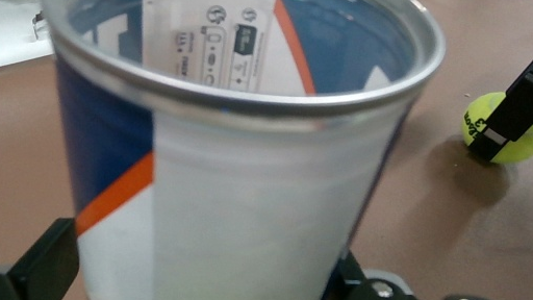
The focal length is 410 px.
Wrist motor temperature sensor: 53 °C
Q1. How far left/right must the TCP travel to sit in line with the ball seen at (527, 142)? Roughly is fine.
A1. Close to 281 mm right.

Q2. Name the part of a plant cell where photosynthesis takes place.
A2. Photosynthesis takes place in the chloroplasts.

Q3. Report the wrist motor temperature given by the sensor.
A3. The wrist motor temperature is 53 °C.

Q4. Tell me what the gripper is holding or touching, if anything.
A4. The gripper's dark fingers are on either side of a large can with blue, white and orange on it, and they seem to be holding it.

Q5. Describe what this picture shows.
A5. A close-up of a blue, white and orange can with a shiny metal rim stands between dark gripper parts, with a yellow-green ball on the brownish surface to the right.

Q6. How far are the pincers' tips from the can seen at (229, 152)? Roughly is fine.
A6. Estimated at 102 mm.

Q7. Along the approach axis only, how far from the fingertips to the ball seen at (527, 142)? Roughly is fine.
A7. The ball seen at (527, 142) is 192 mm ahead.

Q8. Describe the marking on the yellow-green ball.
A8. The ball has dark printed lettering on it.

